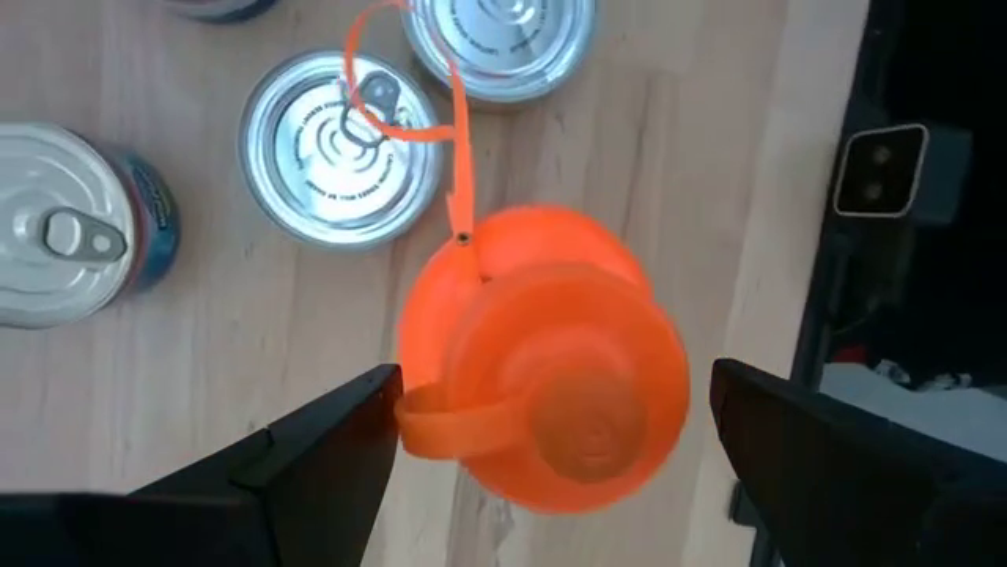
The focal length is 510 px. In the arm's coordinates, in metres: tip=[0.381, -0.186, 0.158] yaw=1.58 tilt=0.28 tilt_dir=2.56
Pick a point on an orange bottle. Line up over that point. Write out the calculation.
Orange bottle: pixel (542, 375)
Spot straight below the gripper: (554, 377)
Error right in the image ~ -0.008 m
Error up in the image ~ 0.007 m
Image right, in the arm's axes = (cos(yaw), sin(yaw)) = (cos(1.58), sin(1.58)) = (-0.009, 1.000)
Image up, in the arm's axes = (-sin(yaw), cos(yaw)) = (-1.000, -0.009)
Move = error right * image right + error up * image up = -0.008 * (-0.009, 1.000) + 0.007 * (-1.000, -0.009) = (-0.007, -0.008) m
New position = tip + move = (0.381, -0.186) + (-0.007, -0.008) = (0.374, -0.194) m
Length of the move = sqrt((-0.007)**2 + (-0.008)**2) = 0.011 m
Lined up to begin with (within 0.02 m)? 0.011 < 0.02, so yes
